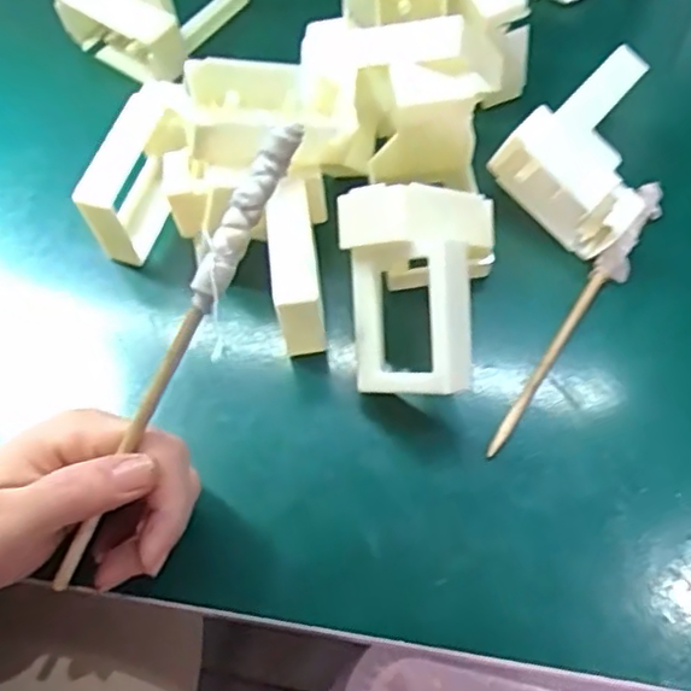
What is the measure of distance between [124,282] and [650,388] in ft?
0.94

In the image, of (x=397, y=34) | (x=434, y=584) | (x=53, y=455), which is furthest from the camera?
(x=397, y=34)

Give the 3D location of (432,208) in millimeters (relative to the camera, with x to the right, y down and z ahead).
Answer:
(42, -65, 352)

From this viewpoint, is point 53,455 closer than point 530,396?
Yes

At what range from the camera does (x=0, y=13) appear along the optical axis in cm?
56.7

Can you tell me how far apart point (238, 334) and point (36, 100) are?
23.2cm

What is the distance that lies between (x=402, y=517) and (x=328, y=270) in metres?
0.14

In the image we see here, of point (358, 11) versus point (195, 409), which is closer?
point (195, 409)

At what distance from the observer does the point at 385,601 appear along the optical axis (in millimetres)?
341

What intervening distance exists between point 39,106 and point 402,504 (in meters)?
0.35

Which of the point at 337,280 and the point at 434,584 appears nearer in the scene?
the point at 434,584

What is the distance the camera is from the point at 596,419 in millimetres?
373

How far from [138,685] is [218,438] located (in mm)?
189

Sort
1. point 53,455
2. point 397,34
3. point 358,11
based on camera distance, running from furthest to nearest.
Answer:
point 358,11, point 397,34, point 53,455

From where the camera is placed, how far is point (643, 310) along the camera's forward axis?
0.40 m

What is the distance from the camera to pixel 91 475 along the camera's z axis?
0.29m

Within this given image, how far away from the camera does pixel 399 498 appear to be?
0.36 m

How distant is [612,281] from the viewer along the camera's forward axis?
40.1 centimetres

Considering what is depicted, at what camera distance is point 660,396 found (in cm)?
38.1

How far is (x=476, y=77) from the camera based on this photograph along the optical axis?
0.39 meters

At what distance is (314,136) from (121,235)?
11.9 centimetres

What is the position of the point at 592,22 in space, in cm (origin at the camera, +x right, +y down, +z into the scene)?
(17.7, -23.1, 51.6)

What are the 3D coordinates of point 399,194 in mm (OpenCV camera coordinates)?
(25, -68, 337)
